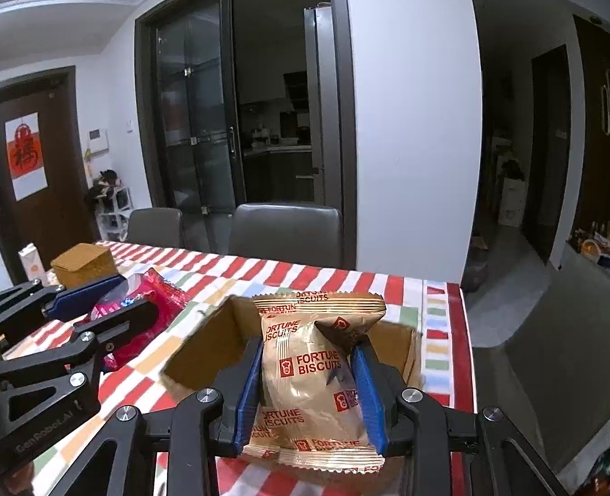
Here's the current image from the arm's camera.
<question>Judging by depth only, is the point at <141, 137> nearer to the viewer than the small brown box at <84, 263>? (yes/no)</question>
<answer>no</answer>
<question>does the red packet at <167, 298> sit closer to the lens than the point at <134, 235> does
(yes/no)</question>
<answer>yes</answer>
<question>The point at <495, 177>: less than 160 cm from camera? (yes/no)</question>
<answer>no</answer>
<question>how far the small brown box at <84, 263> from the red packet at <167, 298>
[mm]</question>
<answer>742 mm</answer>
